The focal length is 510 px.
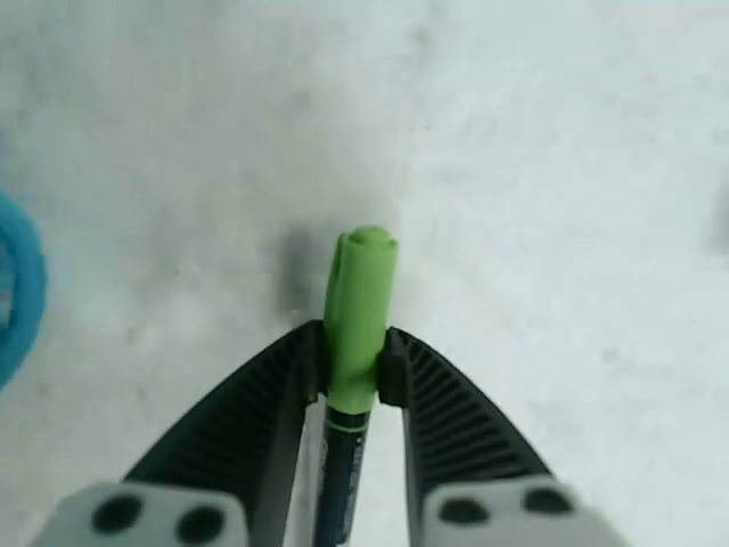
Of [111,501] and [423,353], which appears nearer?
[111,501]

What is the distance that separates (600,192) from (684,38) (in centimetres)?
3.8

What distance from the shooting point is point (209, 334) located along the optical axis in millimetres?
131

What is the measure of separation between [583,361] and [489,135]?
0.216 ft

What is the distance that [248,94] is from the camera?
4.51 inches

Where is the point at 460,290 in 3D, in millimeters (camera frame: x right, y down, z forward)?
(22, 4, 130)

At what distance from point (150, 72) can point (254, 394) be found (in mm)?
73

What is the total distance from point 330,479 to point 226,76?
9.8 centimetres

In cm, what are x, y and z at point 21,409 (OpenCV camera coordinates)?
(-9.2, 3.5, 13.3)

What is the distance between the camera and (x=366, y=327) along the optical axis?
118mm

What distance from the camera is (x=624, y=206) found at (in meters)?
0.127

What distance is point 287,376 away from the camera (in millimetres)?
112

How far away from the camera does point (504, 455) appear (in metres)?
0.091

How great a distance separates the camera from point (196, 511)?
3.00 inches

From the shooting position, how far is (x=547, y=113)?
0.119 m

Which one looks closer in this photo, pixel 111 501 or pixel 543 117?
pixel 111 501
